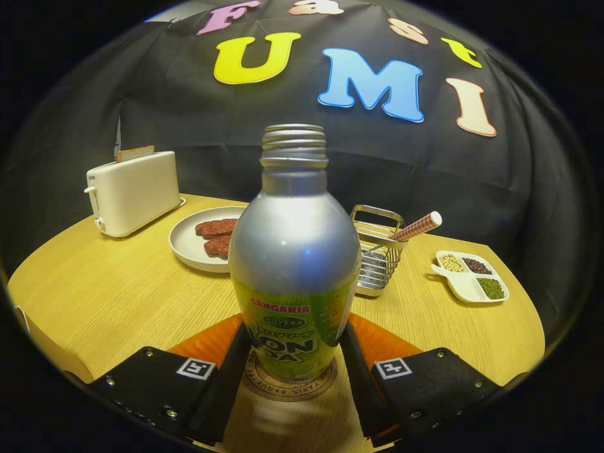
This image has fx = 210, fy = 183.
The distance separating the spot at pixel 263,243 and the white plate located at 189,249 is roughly 28 cm.
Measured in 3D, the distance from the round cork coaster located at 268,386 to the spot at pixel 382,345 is 10 cm.
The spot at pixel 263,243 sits 7 cm from the camera.
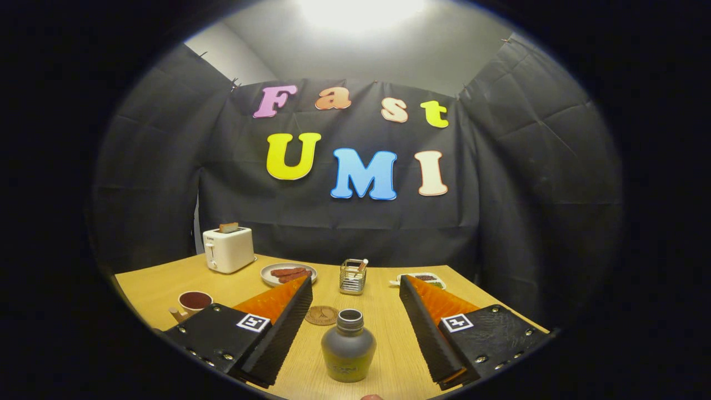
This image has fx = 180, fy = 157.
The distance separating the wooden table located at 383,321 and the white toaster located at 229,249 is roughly 58 cm.
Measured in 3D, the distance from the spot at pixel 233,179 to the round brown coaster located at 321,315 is 105 cm.
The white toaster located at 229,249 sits 53 cm from the camera.
